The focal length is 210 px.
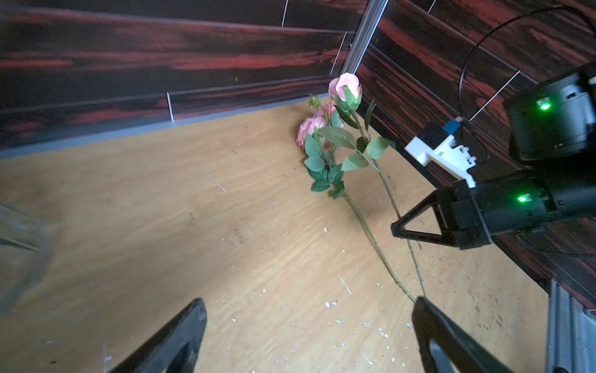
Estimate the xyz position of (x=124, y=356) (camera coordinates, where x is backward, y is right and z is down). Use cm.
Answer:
(-20.6, -18.0, 15.5)

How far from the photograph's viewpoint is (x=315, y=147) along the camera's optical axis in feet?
1.434

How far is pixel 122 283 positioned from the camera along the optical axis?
23.7cm

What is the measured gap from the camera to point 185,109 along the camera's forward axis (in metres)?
0.416

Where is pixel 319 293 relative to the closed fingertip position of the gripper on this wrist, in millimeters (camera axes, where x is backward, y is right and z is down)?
(-206, 20, 91)

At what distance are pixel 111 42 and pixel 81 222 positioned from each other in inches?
8.88

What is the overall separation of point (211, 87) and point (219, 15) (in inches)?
4.62

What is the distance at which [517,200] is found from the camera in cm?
20.3

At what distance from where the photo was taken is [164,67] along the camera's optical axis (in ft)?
1.125

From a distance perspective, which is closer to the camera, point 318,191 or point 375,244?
point 375,244

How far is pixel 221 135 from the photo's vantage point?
1.356ft

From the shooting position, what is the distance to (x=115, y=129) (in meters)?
0.349

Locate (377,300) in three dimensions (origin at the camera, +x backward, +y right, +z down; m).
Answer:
(-0.324, 0.111, 0.161)

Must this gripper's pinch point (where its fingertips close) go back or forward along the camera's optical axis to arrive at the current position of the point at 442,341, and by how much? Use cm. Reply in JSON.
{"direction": "back", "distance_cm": 2.2}

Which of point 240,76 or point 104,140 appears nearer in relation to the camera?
point 104,140

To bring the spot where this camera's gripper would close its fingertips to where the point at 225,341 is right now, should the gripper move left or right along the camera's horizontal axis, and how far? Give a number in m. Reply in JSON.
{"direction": "left", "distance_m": 0.091}

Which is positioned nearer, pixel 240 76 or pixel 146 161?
pixel 146 161

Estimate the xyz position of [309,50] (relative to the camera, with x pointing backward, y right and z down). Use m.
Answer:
(-0.518, 0.009, -0.322)

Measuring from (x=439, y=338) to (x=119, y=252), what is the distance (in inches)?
12.87

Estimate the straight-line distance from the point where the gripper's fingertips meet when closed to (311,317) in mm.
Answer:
215

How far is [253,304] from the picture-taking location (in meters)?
0.267

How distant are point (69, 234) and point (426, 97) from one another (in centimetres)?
71.7

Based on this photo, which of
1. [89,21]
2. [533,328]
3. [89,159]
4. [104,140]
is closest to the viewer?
[89,21]

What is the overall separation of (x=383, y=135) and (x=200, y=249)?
0.591 meters

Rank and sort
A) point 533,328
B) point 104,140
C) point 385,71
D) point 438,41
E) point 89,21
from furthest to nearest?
1. point 385,71
2. point 438,41
3. point 533,328
4. point 104,140
5. point 89,21

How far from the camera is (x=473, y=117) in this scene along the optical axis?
0.487 meters

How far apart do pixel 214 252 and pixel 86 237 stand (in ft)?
0.482
